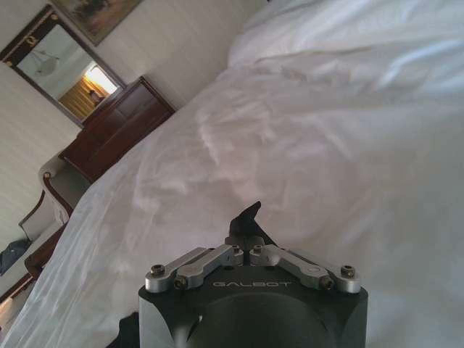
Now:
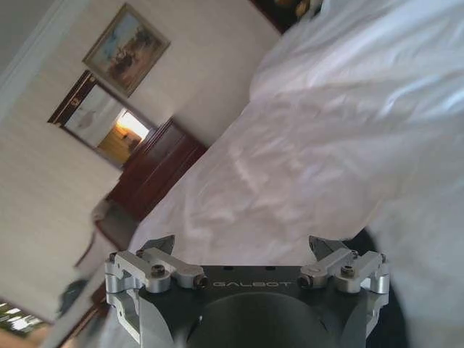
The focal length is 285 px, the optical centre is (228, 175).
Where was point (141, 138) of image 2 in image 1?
[107, 95]
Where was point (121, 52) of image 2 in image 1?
out of view
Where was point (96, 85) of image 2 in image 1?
[58, 25]
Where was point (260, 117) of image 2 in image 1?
[236, 81]
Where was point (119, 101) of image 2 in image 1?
[84, 49]
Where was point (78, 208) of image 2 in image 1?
[27, 162]
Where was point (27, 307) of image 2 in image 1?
out of view
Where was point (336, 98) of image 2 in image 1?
[326, 64]
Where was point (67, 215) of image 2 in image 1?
[14, 168]
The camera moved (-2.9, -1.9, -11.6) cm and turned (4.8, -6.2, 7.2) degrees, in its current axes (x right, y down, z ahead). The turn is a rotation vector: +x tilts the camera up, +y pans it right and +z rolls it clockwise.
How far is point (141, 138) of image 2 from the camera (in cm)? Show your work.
In image 1: (107, 95)
Lens distortion: small
Without the rotation = (107, 95) rotated by (-4.8, 6.2, -7.2) degrees = (137, 136)
Shift in x = 137 - 141 = -4 px, too small to triangulate
Estimated depth ≈ 330.0 cm
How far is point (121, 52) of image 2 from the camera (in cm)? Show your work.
In image 1: out of view, so can't triangulate
Estimated depth ≈ 305.5 cm
